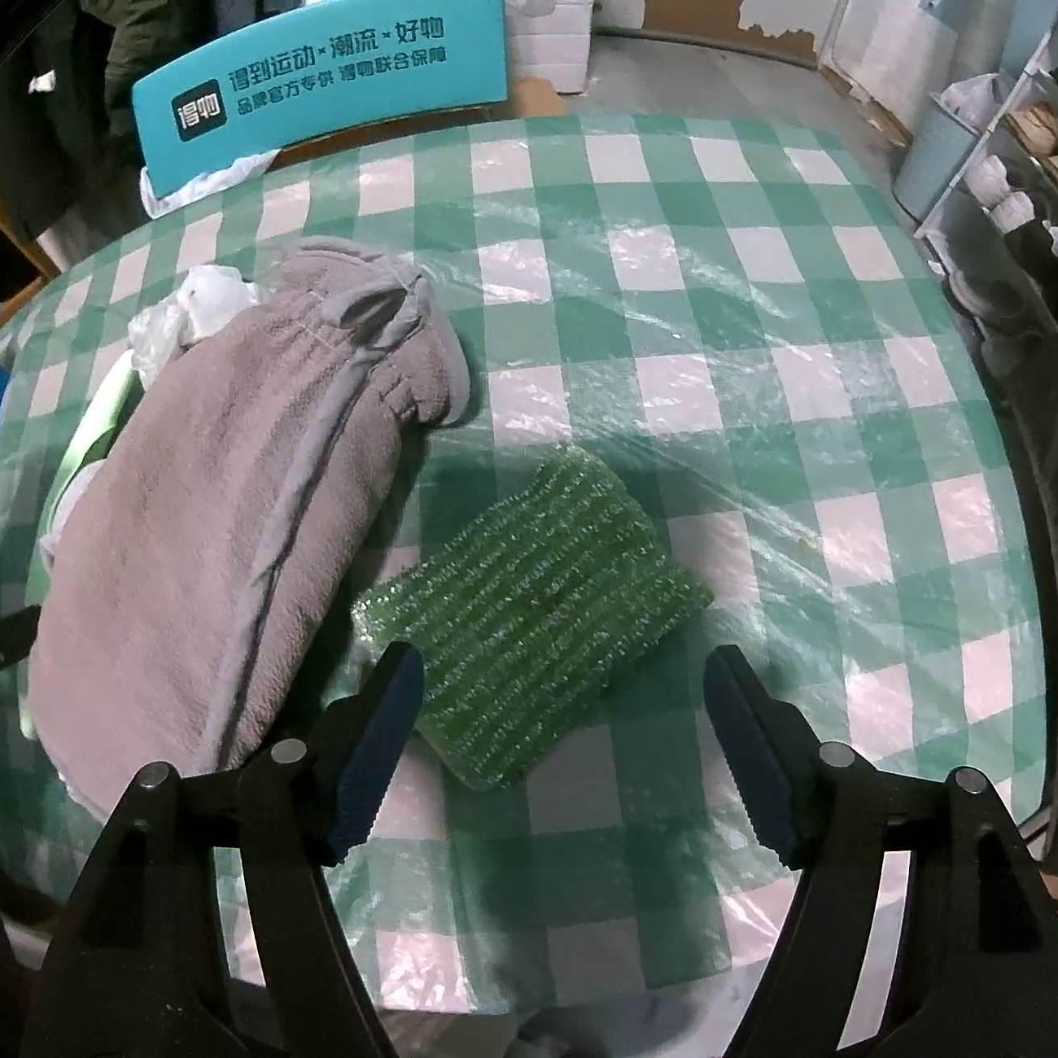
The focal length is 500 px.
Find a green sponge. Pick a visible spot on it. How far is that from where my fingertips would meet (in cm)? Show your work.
Where the fingertips would meet: at (567, 664), depth ≈ 12.9 cm
Green sponge: at (558, 585), depth ≈ 15.4 cm
Forward = object depth - fingertip depth = 15.4 - 12.9 = 2.5 cm
Right of the fingertips ≈ -0.2 cm
Down from the fingertips ≈ -1.8 cm
Total distance = sqrt(forward^2 + right^2 + down^2) = sqrt(2.5^2 + (-0.2)^2 + (-1.8)^2) = 3.1 cm
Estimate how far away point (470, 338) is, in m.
0.20
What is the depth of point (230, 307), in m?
0.17
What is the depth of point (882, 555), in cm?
16.8
